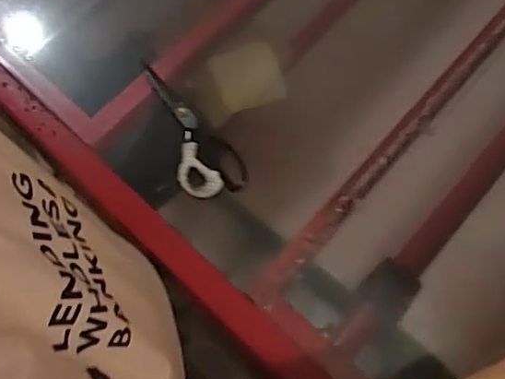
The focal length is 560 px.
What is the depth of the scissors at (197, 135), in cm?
73.8
